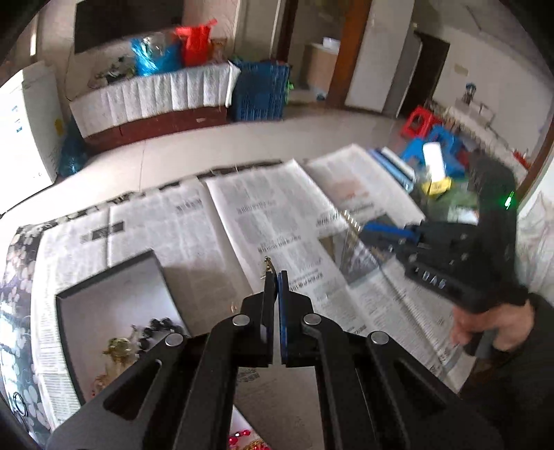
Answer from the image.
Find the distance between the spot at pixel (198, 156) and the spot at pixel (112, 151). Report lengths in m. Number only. 0.724
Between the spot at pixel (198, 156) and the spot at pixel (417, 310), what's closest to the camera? spot at pixel (417, 310)
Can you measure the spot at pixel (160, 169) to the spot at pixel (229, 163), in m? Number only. 0.408
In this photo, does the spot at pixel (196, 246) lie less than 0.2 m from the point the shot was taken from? no
